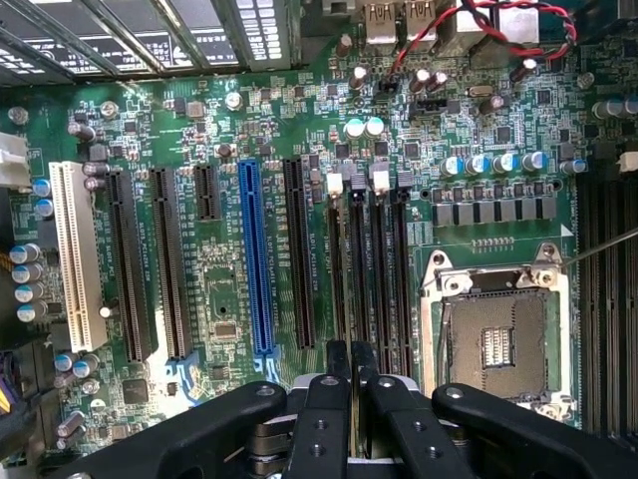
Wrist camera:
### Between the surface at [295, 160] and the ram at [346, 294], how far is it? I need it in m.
about 0.069 metres

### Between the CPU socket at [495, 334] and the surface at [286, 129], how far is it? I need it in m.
about 0.146 metres

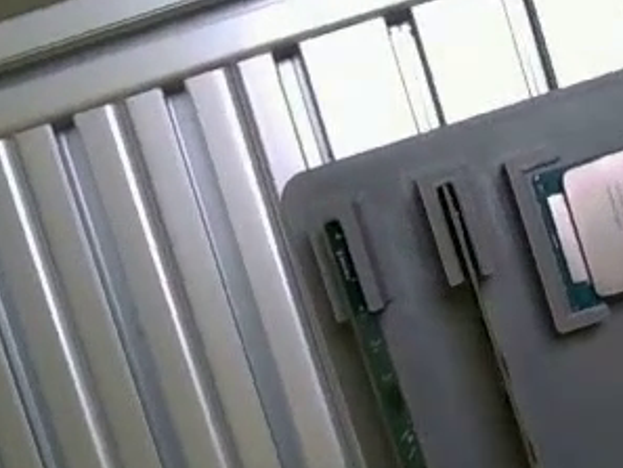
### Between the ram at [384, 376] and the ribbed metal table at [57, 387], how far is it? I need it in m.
about 0.120 metres

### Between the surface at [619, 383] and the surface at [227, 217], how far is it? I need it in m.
about 0.145 metres

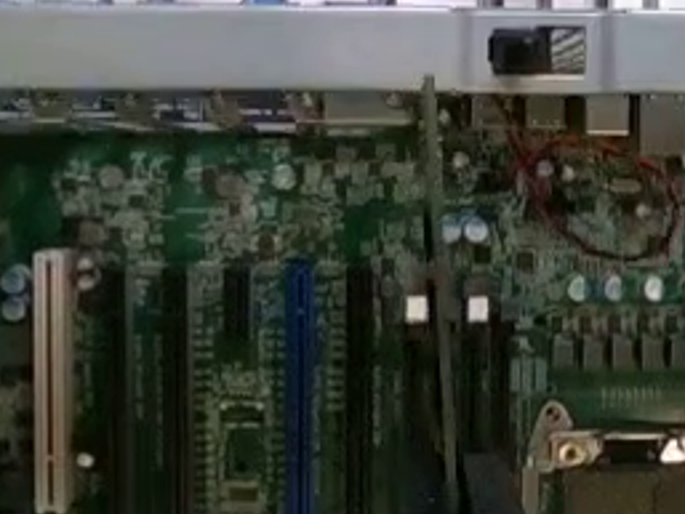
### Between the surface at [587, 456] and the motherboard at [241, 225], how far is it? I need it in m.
about 0.145 metres

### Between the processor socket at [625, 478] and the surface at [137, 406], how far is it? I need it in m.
about 0.172 metres

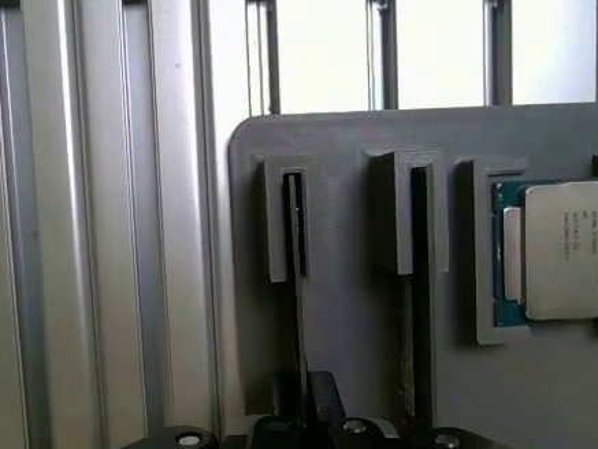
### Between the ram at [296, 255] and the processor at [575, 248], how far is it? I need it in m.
about 0.086 metres

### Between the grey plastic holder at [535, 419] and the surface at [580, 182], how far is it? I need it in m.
about 0.080 metres

